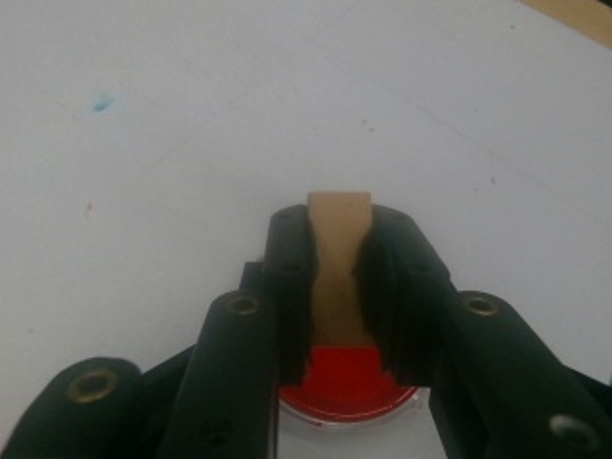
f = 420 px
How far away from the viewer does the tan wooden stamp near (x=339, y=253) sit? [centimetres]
10.0 cm

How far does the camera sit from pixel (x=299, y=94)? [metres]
0.230 m

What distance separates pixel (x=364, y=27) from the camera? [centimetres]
26.4 cm

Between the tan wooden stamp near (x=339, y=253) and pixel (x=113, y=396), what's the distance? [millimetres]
58 mm

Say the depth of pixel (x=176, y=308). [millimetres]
166 mm

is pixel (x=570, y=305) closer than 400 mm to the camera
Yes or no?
yes

